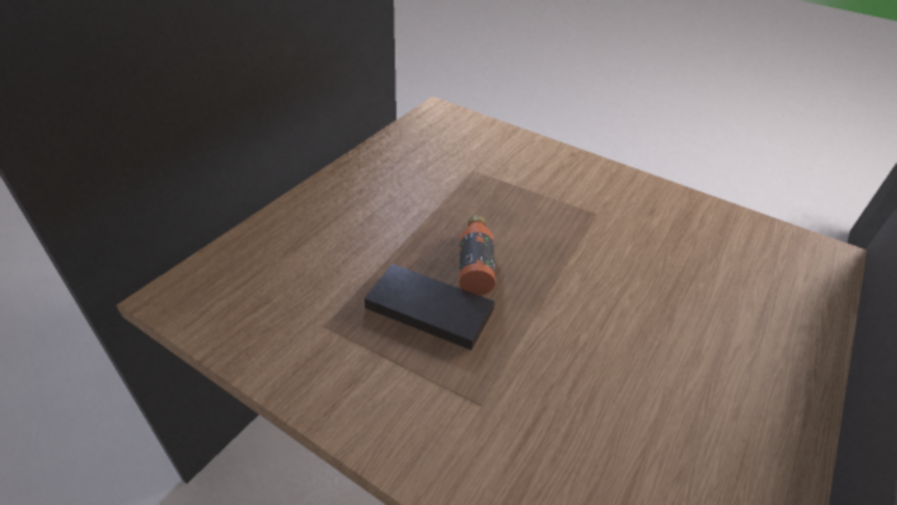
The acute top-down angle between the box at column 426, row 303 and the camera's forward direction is 67°.
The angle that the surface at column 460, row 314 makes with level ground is 0°.
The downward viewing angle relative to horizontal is 43°.
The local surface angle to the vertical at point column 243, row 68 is 0°.
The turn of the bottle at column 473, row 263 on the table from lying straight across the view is 88°.
